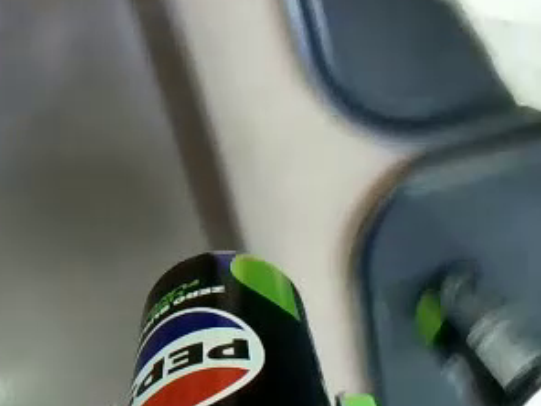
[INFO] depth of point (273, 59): 301 mm
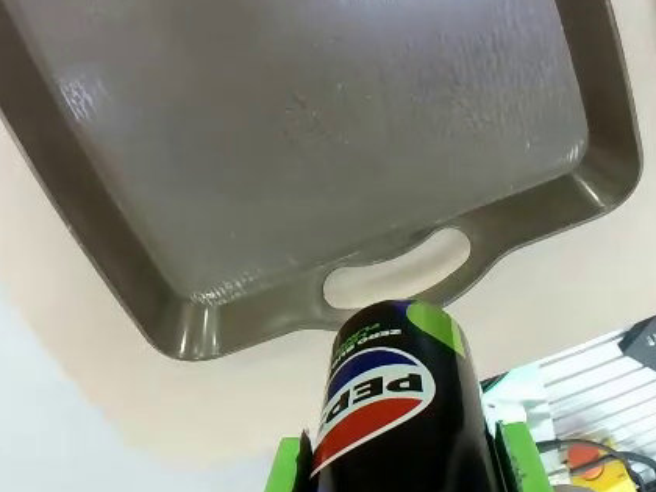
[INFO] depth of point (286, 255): 313 mm
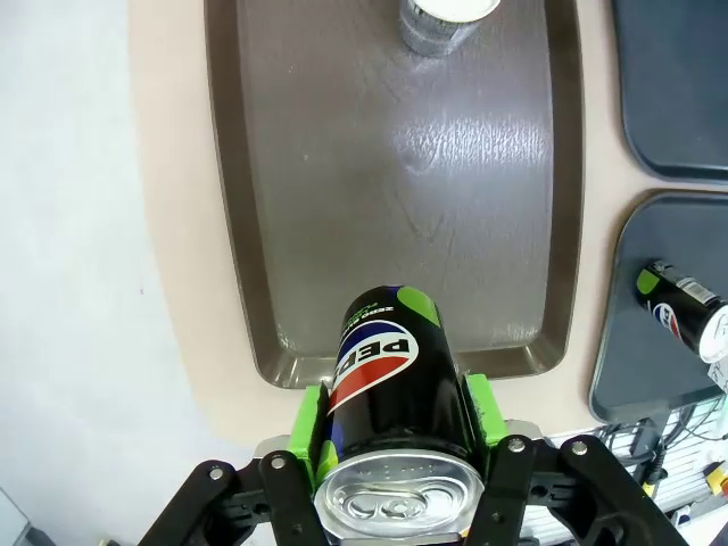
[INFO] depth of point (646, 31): 254 mm
